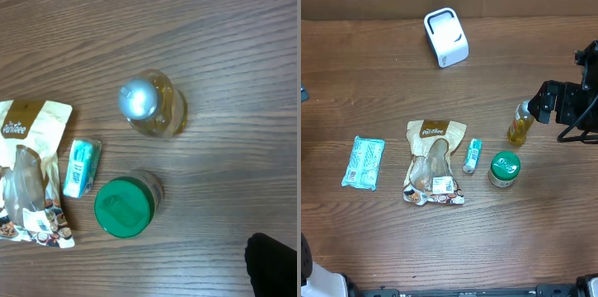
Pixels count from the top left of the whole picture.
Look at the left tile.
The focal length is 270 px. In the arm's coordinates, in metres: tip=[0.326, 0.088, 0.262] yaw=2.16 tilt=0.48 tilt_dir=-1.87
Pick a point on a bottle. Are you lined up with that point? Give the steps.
Bottle: pixel (152, 103)
Where the gripper would land: (184, 162)
Error right in the image: about -0.011 m
Error up in the image: about 0.061 m
Image right, in the arm's axes = (cos(yaw), sin(yaw)) = (cos(2.16), sin(2.16)) = (-0.556, 0.831)
Image up, in the arm's axes = (-sin(yaw), cos(yaw)) = (-0.831, -0.556)
Move = error right * image right + error up * image up = -0.011 * (-0.556, 0.831) + 0.061 * (-0.831, -0.556) = (-0.045, -0.043) m
Goal = tip + move = (0.326, 0.088) + (-0.045, -0.043) = (0.281, 0.045) m
Length of the move = sqrt((-0.045)^2 + (-0.043)^2) = 0.062 m
Lined up (within 0.02 m)? 0.062 >= 0.02, so no
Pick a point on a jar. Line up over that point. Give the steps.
Jar: pixel (123, 206)
Where the gripper would land: (184, 162)
Error right in the image: about -0.057 m
Error up in the image: about -0.042 m
Image right, in the arm's axes = (cos(yaw), sin(yaw)) = (cos(2.16), sin(2.16)) = (-0.556, 0.831)
Image up, in the arm's axes = (-sin(yaw), cos(yaw)) = (-0.831, -0.556)
Move = error right * image right + error up * image up = -0.057 * (-0.556, 0.831) + (-0.042) * (-0.831, -0.556) = (0.067, -0.024) m
Goal = tip + move = (0.326, 0.088) + (0.067, -0.024) = (0.393, 0.064) m
Length of the move = sqrt(0.067^2 + (-0.024)^2) = 0.071 m
Lined up already (within 0.02 m)? 0.071 >= 0.02, so no
